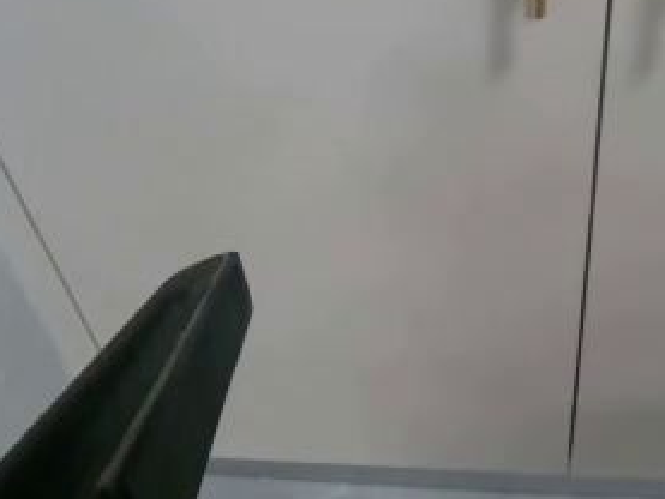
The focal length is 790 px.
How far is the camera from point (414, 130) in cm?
51.1

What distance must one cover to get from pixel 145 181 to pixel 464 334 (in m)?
0.263

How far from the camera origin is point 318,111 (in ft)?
1.701

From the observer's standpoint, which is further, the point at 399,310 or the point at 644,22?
the point at 399,310

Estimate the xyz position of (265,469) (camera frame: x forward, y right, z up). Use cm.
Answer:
(91.5, -7.4, -25.4)

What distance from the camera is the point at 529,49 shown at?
1.500 ft

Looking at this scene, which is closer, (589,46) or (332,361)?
(589,46)

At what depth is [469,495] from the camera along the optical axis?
2.836 ft

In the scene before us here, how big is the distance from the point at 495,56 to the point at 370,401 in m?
0.353

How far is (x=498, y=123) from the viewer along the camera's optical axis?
494 millimetres

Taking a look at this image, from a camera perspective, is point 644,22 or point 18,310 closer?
point 644,22

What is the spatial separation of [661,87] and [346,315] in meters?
0.302

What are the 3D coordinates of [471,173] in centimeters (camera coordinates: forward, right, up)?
(52.3, 9.4, 5.0)

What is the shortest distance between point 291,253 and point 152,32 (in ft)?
0.589

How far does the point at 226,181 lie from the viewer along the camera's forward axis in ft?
1.877

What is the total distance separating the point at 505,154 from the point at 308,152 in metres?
0.131

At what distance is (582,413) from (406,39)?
37.2 centimetres

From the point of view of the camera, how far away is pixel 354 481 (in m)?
0.903

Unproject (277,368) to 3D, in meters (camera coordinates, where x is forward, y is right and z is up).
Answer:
(0.697, -0.044, -0.104)

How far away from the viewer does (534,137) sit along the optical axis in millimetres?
494

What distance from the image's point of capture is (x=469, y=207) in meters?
0.541
